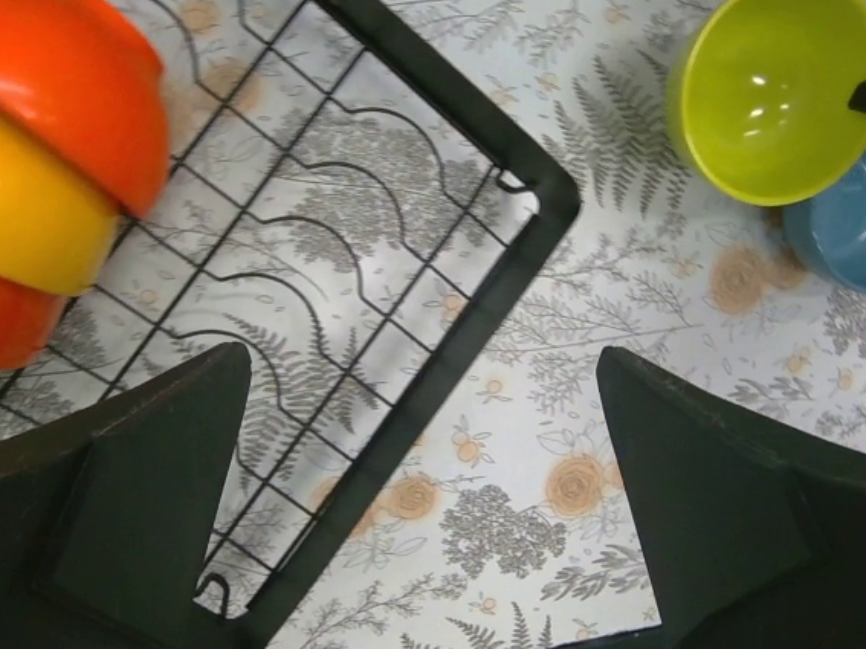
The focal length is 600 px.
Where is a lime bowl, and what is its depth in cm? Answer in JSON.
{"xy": [767, 75], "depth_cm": 33.1}
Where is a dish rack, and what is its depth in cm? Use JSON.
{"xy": [356, 217], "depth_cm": 33.0}
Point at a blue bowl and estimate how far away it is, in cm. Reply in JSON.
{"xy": [859, 232], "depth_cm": 39.8}
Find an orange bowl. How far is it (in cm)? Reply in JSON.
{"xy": [51, 52], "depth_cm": 19.5}
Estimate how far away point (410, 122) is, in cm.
32.9
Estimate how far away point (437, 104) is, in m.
0.32
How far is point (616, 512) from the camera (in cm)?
38.9
